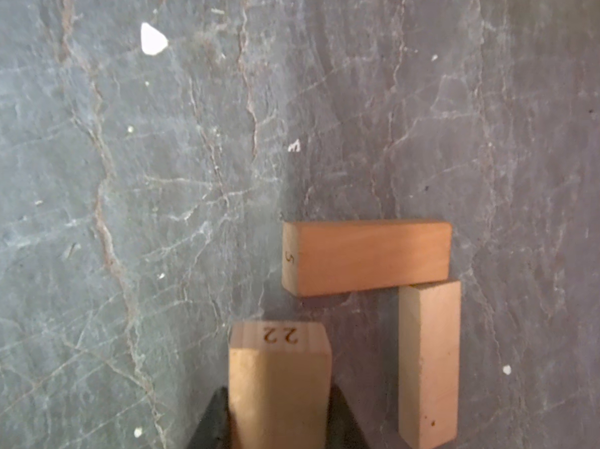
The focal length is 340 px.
Is the gripper more to the left than the block @ (339, 255) is? Answer: yep
How far is it, along the gripper's heading, from the fingertips to the block @ (339, 255)? Answer: Close to 0.049m.
Going by the picture from the wrist, should the gripper shift up or shift down to point at the block @ (339, 255)? Answer: The gripper should go up.
